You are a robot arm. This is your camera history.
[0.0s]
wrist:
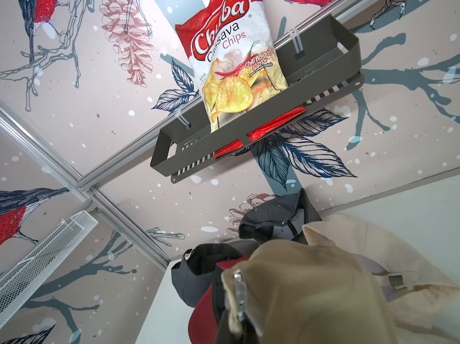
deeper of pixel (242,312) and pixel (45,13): pixel (45,13)
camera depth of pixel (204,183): 0.633 m
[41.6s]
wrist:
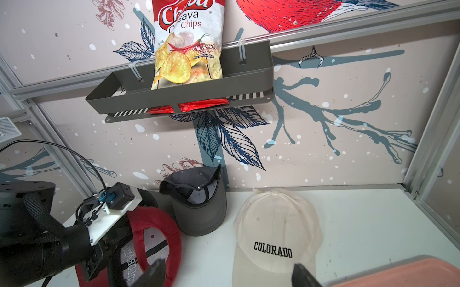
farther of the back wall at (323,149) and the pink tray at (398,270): the back wall
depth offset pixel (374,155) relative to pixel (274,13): 0.125 m
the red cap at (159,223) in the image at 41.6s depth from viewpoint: 0.354 m
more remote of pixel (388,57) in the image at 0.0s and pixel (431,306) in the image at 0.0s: pixel (388,57) in the image at 0.0s
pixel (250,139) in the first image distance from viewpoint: 0.345 m
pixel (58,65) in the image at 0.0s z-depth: 0.491 m
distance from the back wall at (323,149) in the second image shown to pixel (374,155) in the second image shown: 0.151 m
